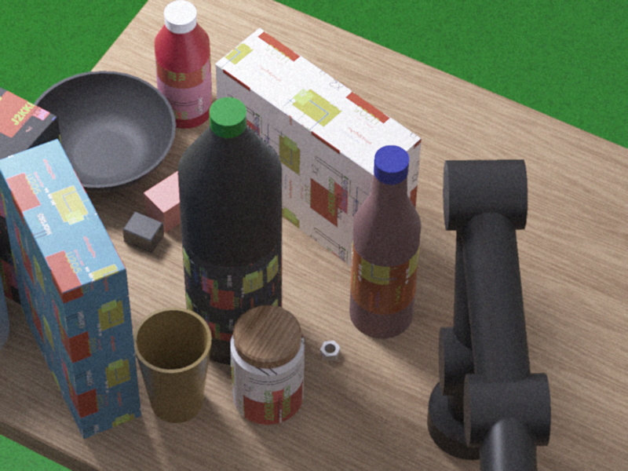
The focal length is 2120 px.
| camera-to-jar @ column 268, row 364 distance | 1.82 metres |
| real distance the jar @ column 268, row 364 to the nut @ column 332, row 346 | 0.14 metres |
| the box @ column 313, row 136 depth value | 1.90 metres |
| sensor-to-nut @ column 332, row 346 distance | 1.95 metres |
| depth to the bowl @ column 111, row 127 | 2.10 metres |
